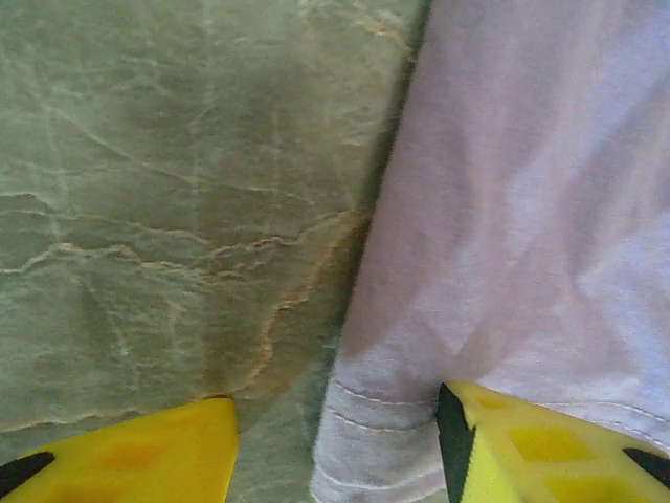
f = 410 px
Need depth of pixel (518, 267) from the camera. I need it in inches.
Roughly 3.9 inches.
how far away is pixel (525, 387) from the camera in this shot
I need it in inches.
I'd say 4.4 inches.
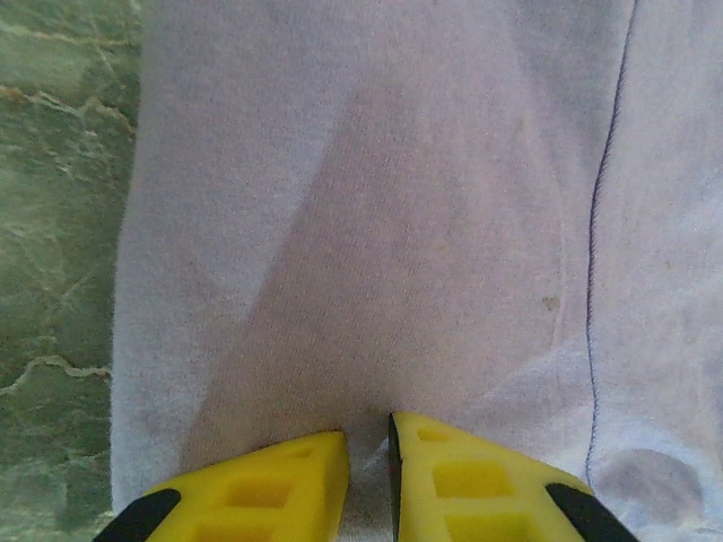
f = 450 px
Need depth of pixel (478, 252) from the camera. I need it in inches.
Roughly 3.7 inches.
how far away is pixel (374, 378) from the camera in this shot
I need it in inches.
I'd say 3.5 inches.
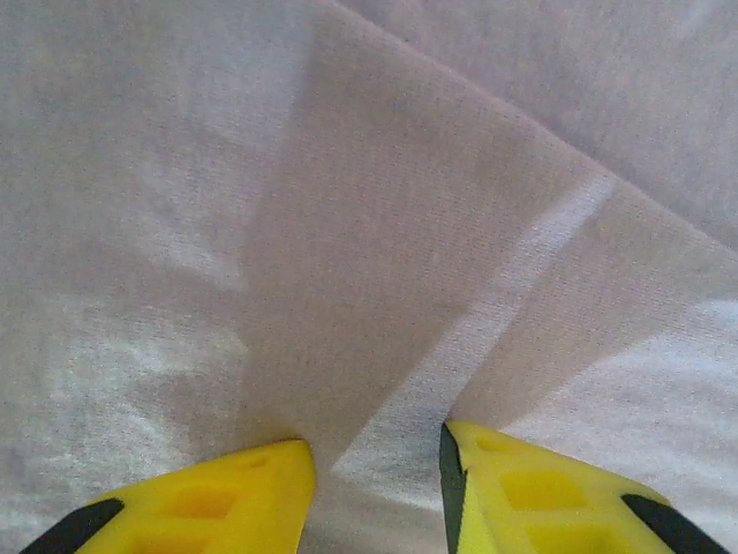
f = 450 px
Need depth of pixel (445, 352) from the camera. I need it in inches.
Roughly 3.5 inches.
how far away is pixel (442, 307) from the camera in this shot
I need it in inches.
I'd say 3.3 inches.
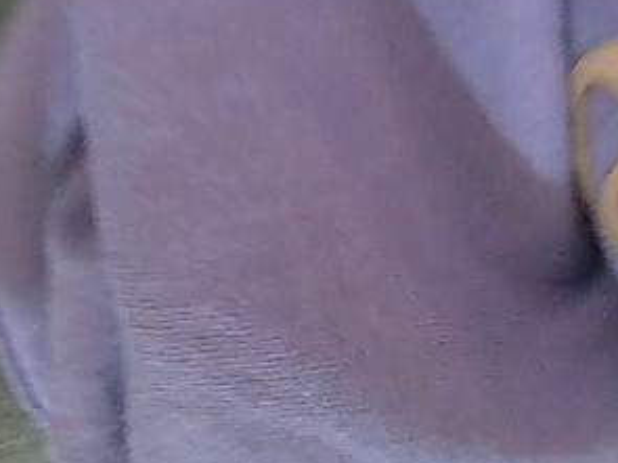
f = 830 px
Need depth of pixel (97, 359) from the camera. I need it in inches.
Roughly 3.9 inches.
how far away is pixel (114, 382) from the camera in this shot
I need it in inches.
I'd say 3.9 inches.
